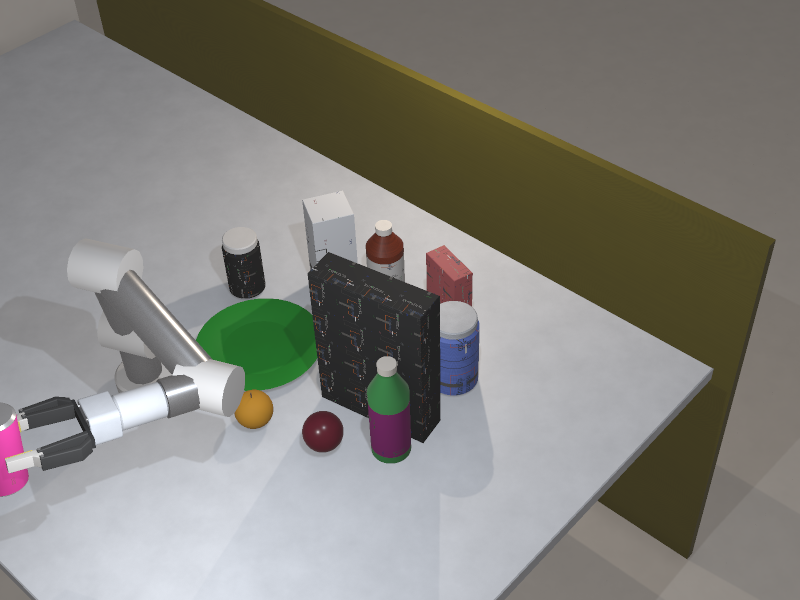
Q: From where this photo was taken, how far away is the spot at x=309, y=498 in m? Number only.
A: 1.75
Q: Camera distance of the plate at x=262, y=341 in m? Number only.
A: 1.99
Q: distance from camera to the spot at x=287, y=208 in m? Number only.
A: 2.26
